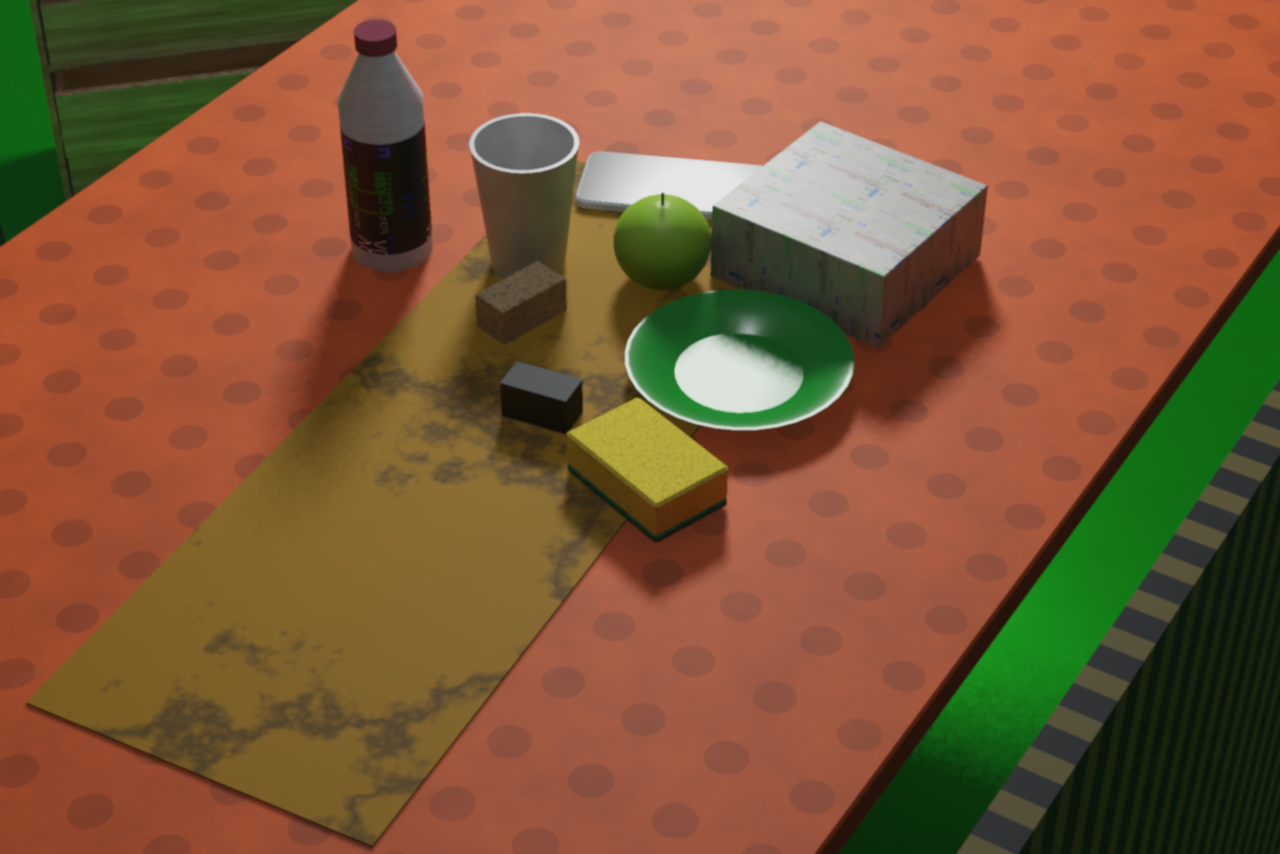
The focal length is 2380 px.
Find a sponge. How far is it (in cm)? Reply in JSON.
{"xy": [647, 469], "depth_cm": 154.0}
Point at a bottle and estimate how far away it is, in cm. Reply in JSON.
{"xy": [384, 155], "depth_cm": 170.4}
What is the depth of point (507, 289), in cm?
169.8
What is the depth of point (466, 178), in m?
1.865
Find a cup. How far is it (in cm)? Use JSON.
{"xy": [525, 189], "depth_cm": 168.9}
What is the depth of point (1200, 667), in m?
1.117
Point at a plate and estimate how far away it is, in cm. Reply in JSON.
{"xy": [739, 359], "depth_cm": 167.7}
